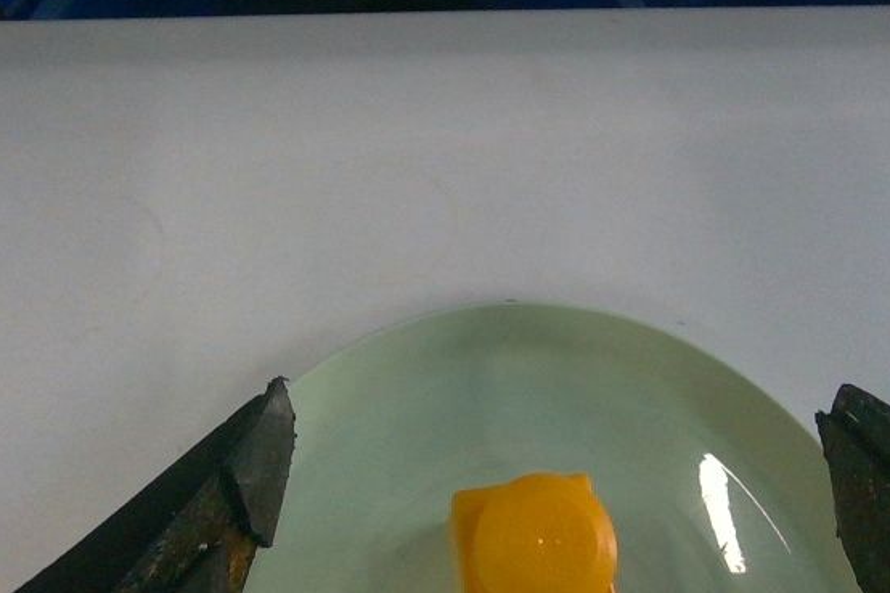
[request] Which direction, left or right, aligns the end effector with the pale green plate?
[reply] left
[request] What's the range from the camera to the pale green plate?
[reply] 19.0cm
